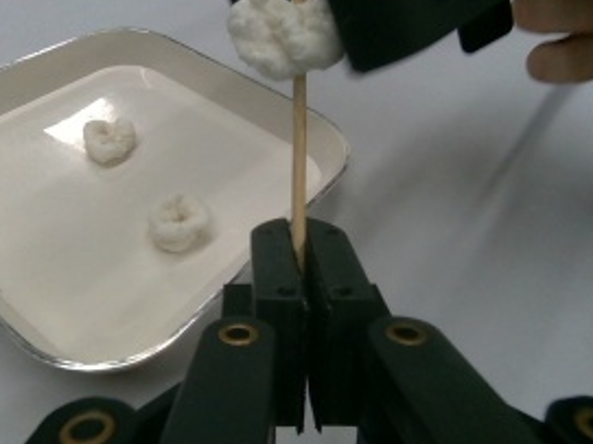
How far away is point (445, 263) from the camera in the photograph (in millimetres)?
194

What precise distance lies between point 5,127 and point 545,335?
234 millimetres

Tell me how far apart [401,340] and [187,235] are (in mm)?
112

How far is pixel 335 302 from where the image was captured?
2.91 inches

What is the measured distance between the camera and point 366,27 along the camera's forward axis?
0.085 meters

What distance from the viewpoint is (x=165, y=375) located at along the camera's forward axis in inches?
5.54

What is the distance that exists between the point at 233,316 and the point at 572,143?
0.255 metres

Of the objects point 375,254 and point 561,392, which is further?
point 375,254

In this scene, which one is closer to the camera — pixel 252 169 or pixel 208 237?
pixel 208 237

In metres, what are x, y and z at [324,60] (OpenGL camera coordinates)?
(0.005, 0.028, -0.085)

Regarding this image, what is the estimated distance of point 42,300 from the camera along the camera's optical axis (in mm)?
147

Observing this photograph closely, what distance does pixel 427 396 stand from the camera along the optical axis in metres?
0.057

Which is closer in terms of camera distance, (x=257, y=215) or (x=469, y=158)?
(x=257, y=215)

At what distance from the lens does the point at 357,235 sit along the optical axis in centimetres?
19.6

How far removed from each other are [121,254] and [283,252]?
0.098 meters

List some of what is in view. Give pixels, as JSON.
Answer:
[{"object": "thin wooden skewer", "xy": [298, 123]}]

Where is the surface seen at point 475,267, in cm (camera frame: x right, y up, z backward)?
(7.0, -1.8, -19.5)

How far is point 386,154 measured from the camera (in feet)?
0.773
